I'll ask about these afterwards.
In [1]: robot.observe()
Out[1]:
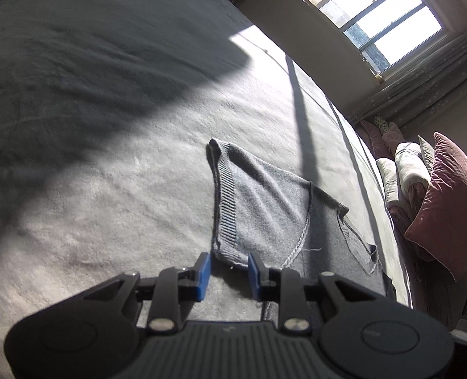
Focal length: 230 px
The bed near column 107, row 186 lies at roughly 14 centimetres from the camera.
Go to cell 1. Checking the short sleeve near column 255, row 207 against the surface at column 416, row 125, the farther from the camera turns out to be the surface at column 416, row 125.
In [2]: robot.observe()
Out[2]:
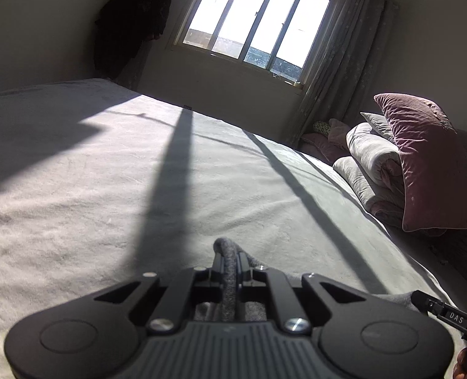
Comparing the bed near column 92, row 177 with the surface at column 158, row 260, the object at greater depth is the bed near column 92, row 177.
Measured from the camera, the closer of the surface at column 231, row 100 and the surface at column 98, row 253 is the surface at column 98, row 253.
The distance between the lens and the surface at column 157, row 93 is 203 centimetres.
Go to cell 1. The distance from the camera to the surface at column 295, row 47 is 190 centimetres.
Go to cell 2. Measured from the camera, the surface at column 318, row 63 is 181 centimetres away.
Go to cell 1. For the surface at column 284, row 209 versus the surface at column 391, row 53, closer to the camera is the surface at column 284, row 209.
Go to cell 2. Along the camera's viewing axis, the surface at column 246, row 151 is 74 centimetres out.
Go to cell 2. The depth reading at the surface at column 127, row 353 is 4 centimetres.
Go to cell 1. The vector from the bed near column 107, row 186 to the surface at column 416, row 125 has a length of 255 centimetres.
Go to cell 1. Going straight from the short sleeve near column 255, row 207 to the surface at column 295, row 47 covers 226 centimetres.
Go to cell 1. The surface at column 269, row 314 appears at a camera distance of 18 centimetres.
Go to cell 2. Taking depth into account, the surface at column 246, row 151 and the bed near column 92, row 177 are 53 centimetres apart.
